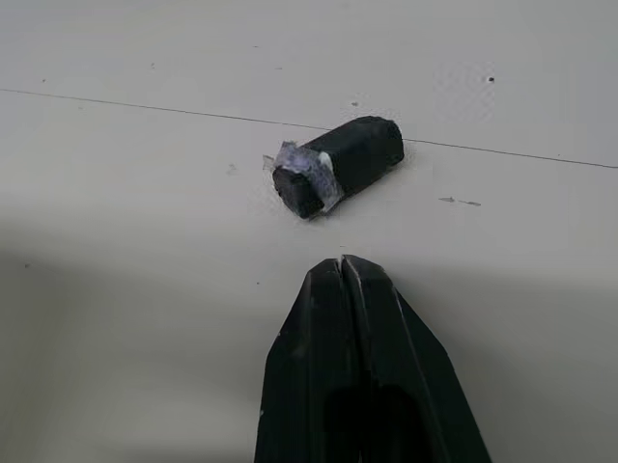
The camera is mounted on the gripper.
how much deeper in the frame is the spot at pixel (270, 269) than the spot at pixel (370, 342)
Reply in plain English.
Answer:
By about 4.2 cm.
What's the camera depth reading for the spot at pixel (354, 216)? Reply in plain English.
Answer:
The spot at pixel (354, 216) sits about 11.6 cm away.
What distance separates the small black cylinder at (338, 163) from the camera? Reply in plain English.
Answer:
It's about 10.7 cm away.
Please tell me the depth of the spot at pixel (295, 234) as seen from the camera. Reply in plain English.
Answer:
About 11.4 cm.
In this picture, how far from the camera is the spot at pixel (458, 164)? Reply in plain English.
Answer:
It's about 12.1 cm away.
Which one is less deep in the scene, the spot at pixel (446, 185) or the spot at pixel (182, 446)? Reply in plain English.
Answer:
The spot at pixel (182, 446).
Roughly how far is the small black cylinder at (338, 163) from the spot at pixel (354, 216) in the actual scene? Reply in plain English.
Answer:
Roughly 1.8 cm.
